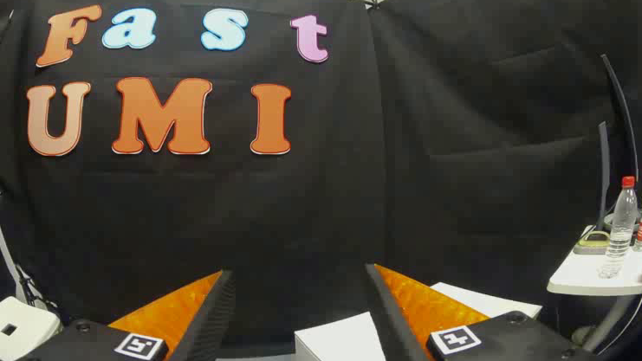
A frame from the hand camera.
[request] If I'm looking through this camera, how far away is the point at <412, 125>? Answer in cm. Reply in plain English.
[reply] The z-distance from the camera to the point at <412, 125> is 135 centimeters.
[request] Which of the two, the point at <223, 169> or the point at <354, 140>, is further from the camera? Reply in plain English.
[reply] Between the point at <223, 169> and the point at <354, 140>, the one lying at greater depth is the point at <354, 140>.
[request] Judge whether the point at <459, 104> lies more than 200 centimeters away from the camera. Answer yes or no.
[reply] no
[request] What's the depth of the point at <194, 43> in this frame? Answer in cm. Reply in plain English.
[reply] The distance between the camera and the point at <194, 43> comes out to 105 centimeters.
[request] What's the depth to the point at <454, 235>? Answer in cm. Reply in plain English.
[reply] The camera sees the point at <454, 235> at a depth of 116 centimeters.
